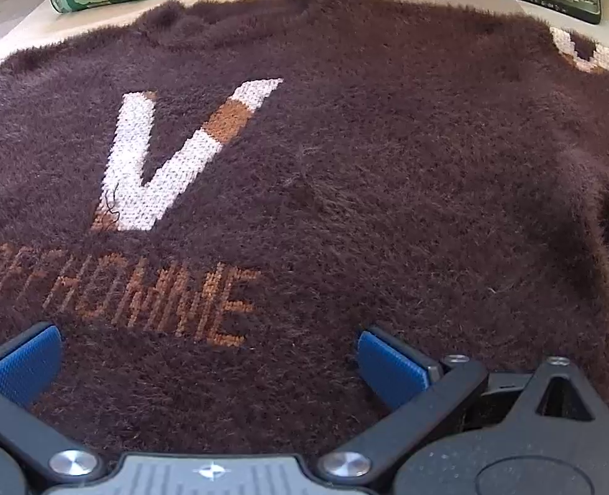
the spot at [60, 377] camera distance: 154 mm
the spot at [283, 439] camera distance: 137 mm
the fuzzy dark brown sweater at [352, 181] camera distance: 200 mm
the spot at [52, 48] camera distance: 350 mm
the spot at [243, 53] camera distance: 290 mm
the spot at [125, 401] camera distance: 148 mm
